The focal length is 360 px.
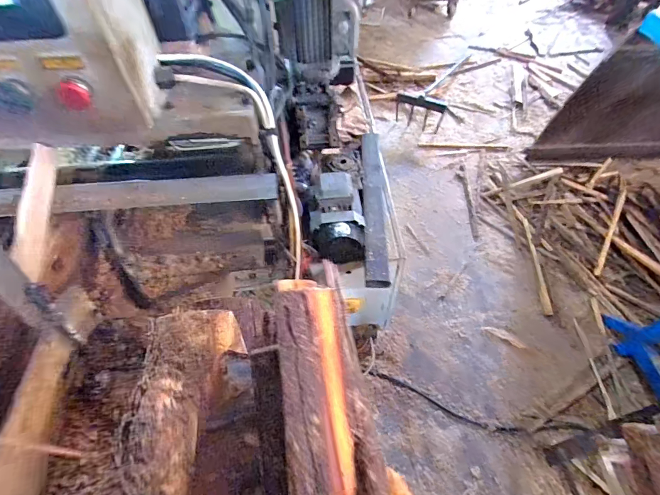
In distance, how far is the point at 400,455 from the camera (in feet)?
3.878

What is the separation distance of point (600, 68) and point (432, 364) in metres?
1.864

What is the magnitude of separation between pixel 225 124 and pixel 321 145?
1.880 feet

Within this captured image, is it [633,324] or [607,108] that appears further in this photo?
[607,108]

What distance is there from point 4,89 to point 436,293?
146.5 cm

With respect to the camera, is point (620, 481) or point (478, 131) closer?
point (620, 481)

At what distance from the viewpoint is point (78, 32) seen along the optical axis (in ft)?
1.285

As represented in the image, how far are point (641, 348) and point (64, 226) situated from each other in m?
1.799

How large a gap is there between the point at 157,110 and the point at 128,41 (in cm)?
8.8

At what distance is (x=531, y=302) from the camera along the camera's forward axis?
154.9 centimetres

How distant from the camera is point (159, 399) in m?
0.360

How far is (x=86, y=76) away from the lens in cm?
42.6

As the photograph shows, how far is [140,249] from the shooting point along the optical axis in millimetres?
656

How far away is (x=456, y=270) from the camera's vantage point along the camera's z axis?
5.442 ft

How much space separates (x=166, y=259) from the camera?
649 millimetres

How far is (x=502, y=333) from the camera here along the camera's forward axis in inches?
56.94

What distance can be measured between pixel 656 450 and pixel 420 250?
1183mm

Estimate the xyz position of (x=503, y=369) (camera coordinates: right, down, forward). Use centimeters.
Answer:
(66.1, 46.4, 135.7)

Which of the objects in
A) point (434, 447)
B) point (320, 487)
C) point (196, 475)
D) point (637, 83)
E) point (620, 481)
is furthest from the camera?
point (637, 83)

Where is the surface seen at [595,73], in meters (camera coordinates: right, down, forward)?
(1.440, -0.943, 1.941)

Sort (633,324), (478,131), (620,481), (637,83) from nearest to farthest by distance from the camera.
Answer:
(620,481), (633,324), (637,83), (478,131)

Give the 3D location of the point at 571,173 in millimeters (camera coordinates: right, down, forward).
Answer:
(1541, -476, 2283)

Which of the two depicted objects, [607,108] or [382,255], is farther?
[607,108]
